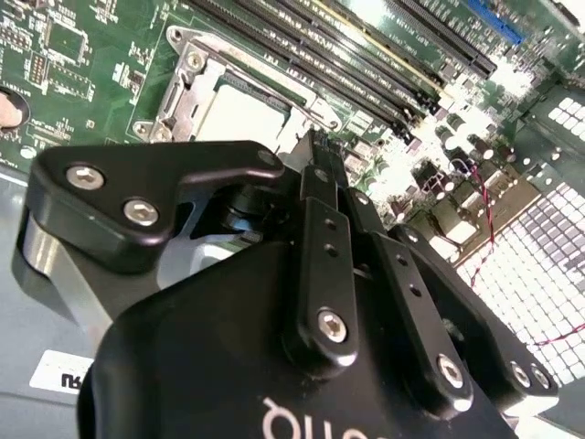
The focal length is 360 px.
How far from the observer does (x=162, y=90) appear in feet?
0.635

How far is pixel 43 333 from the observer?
0.547 feet

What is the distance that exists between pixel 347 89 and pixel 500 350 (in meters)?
0.151

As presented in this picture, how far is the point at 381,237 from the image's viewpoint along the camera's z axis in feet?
0.353

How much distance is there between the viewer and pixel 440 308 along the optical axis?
109 mm

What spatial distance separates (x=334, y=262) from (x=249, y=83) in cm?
13.7

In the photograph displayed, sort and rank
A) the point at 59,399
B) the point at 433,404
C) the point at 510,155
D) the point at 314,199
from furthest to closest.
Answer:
the point at 510,155, the point at 59,399, the point at 314,199, the point at 433,404

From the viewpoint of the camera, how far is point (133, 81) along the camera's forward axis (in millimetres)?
190

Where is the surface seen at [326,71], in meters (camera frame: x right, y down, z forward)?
(0.019, -0.078, 0.192)

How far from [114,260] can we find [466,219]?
0.719 feet

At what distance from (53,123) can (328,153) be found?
0.525 feet

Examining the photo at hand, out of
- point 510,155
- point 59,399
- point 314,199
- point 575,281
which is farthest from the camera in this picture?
point 510,155

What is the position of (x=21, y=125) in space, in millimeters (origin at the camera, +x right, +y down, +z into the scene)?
(-151, -52, 201)

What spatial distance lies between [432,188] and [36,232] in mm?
220

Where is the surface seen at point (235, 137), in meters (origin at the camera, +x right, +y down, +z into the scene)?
(-0.031, -0.045, 0.205)

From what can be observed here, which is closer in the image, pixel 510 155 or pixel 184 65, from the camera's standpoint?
pixel 184 65

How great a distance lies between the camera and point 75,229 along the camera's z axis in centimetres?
7.1

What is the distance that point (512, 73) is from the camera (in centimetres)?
19.9

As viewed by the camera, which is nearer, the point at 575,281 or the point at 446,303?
the point at 446,303

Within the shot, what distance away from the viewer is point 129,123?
0.205m

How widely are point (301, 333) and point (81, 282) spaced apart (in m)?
0.044

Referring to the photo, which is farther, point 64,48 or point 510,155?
point 510,155

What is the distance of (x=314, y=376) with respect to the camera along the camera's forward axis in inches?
2.58
